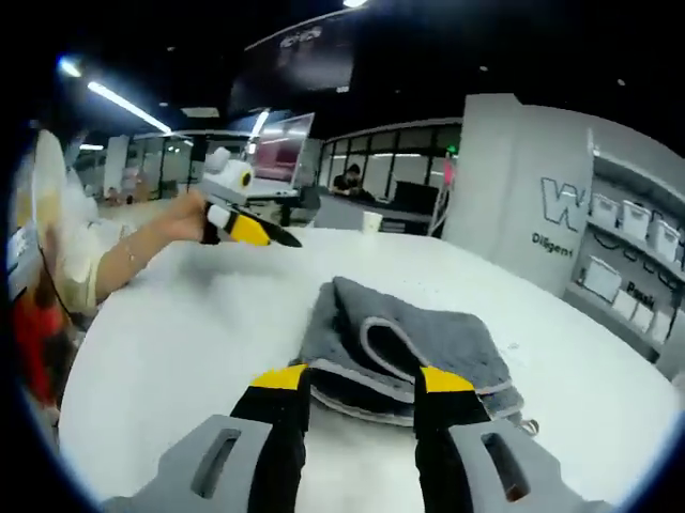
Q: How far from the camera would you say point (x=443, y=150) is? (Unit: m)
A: 3.23 m
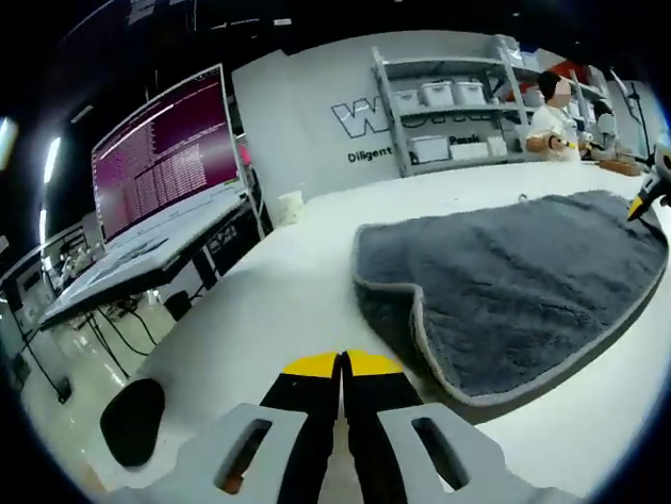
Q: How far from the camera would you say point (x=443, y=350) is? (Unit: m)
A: 0.13 m
